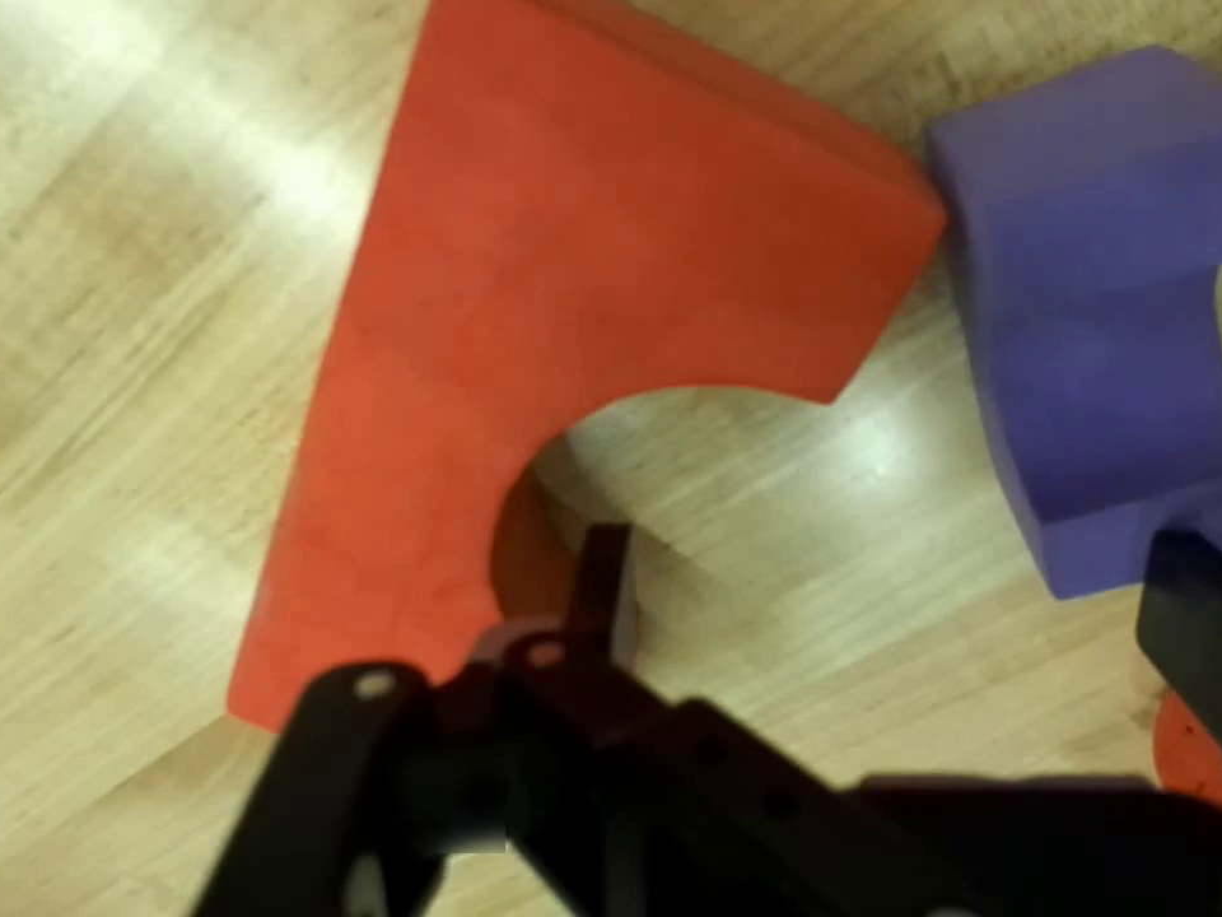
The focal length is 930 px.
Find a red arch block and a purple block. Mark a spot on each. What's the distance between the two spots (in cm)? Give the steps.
Red arch block: pixel (652, 231), depth ≈ 13.2 cm
Purple block: pixel (1110, 170), depth ≈ 12.1 cm
Difference in the image plane ≈ 6.0 cm
Depth difference = 13.2 - 12.1 = 1.1 cm
Straight-line distance = √(difference in the image plane² + depth difference²) = √(6.0² + 1.1²) = 6.1 cm
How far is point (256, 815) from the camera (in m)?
0.086
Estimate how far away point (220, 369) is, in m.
0.190
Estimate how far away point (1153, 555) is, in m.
0.155
